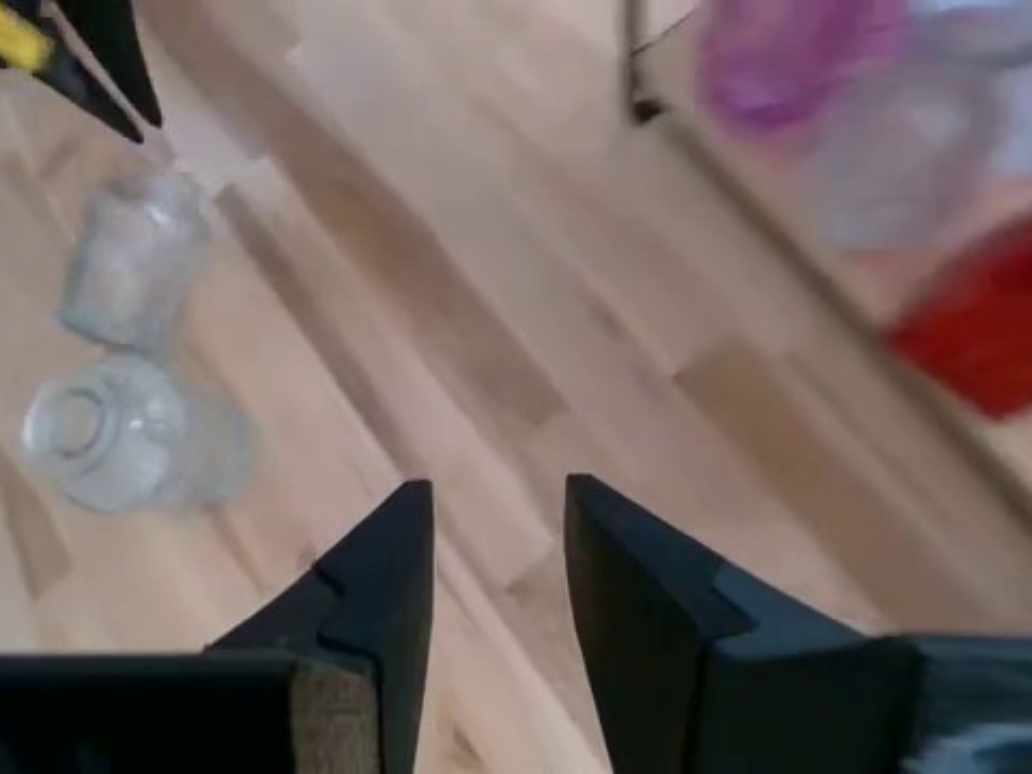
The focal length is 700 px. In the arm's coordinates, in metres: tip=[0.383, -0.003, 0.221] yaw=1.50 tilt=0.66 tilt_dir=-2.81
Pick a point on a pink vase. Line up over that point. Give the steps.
Pink vase: pixel (785, 46)
Where the gripper would land: (601, 542)
Error right in the picture ~ 0.080 m
Error up in the picture ~ 0.168 m
Picture right, in the arm's axes = (cos(yaw), sin(yaw)) = (cos(1.50), sin(1.50)) = (0.071, 0.997)
Picture up, in the arm's axes = (-sin(yaw), cos(yaw)) = (-0.997, 0.071)
Move = error right * picture right + error up * picture up = 0.080 * (0.071, 0.997) + 0.168 * (-0.997, 0.071) = (-0.162, 0.092) m
New position = tip + move = (0.383, -0.003) + (-0.162, 0.092) = (0.221, 0.089) m
Distance to move = sqrt((-0.162)**2 + 0.092**2) = 0.186 m
Lined up before moving (within 0.02 m)? 0.186 >= 0.02, so no
